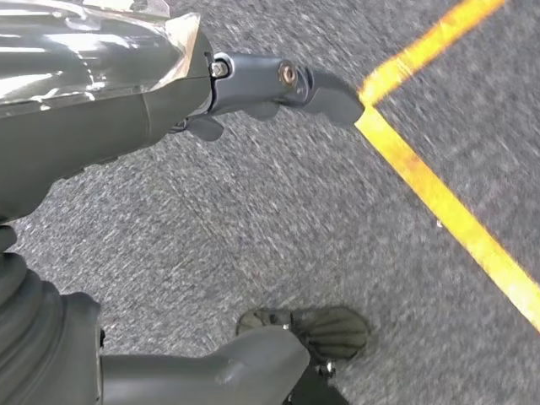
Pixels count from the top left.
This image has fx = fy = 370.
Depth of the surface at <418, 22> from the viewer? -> 25.5 cm
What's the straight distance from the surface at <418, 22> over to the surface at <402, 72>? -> 3.9 cm
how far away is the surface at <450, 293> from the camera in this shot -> 23.8 cm
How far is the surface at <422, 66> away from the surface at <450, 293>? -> 15.6 cm
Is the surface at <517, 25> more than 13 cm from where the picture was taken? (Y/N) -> Y
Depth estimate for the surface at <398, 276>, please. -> 24.4 cm
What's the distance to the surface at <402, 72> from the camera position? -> 25.3 cm
